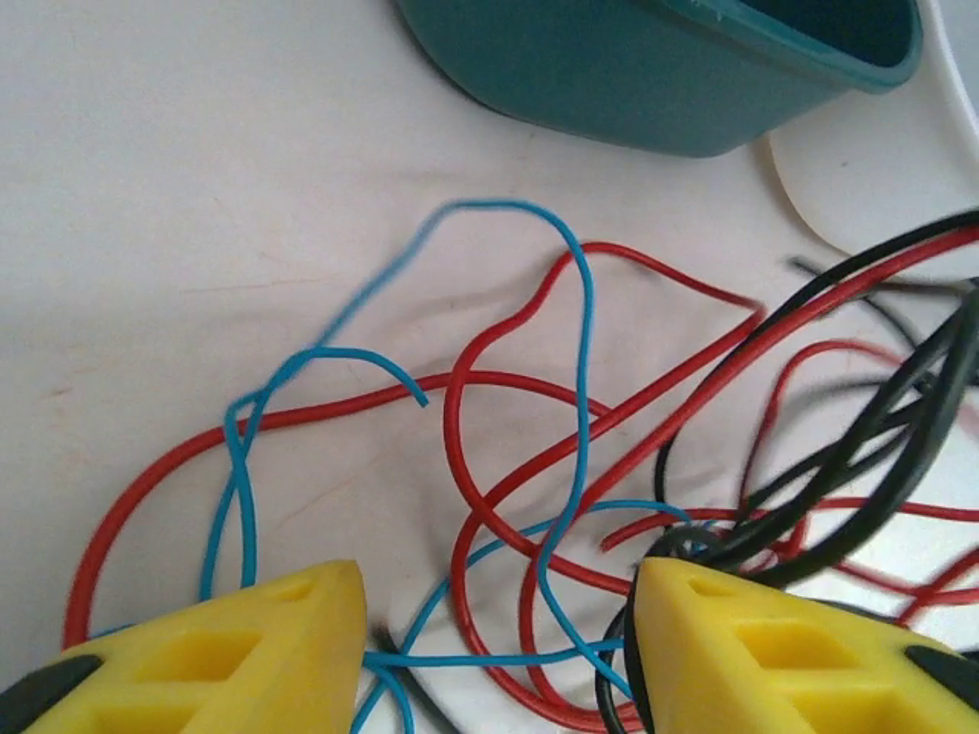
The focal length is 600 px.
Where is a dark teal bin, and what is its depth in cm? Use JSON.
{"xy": [684, 77], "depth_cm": 14.6}
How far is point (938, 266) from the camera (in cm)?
24.7
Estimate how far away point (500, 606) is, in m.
0.136
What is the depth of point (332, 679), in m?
0.078
